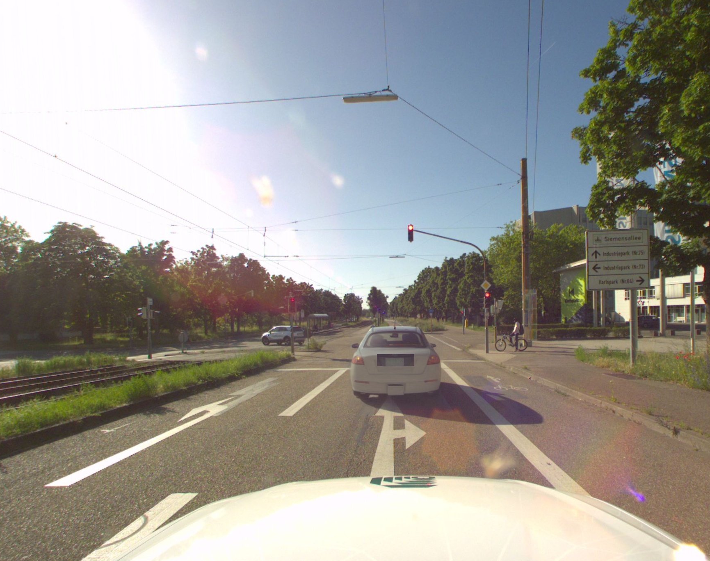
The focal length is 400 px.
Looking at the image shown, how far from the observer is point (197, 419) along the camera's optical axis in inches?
263

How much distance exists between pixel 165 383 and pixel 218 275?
53.0m

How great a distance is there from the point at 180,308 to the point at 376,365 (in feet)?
178

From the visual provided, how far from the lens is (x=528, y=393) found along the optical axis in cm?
823

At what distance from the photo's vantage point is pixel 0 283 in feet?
156

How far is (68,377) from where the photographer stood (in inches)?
594

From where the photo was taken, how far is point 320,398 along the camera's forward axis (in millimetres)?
8248

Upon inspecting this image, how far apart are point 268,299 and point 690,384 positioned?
7839 cm

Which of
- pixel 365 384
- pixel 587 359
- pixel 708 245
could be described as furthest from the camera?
pixel 587 359

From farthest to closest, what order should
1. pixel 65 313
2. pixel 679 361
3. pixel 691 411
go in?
pixel 65 313
pixel 679 361
pixel 691 411

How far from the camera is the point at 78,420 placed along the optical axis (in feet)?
21.0

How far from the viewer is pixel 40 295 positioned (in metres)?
41.6

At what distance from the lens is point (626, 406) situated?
19.9 ft

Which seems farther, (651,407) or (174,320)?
(174,320)

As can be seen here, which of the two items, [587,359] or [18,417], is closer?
[18,417]

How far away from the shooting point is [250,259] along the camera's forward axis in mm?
74697

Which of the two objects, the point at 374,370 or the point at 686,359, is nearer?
the point at 374,370

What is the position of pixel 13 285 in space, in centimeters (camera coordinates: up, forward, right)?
(-77, 4231, -3240)

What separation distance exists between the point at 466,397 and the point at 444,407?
3.59 feet

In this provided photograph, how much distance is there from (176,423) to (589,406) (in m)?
7.19

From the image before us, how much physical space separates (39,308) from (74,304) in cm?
277

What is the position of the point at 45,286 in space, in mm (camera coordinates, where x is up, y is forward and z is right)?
(-972, 44623, -31188)

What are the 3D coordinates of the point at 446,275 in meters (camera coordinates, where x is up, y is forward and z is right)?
(0.90, 77.82, 18.58)
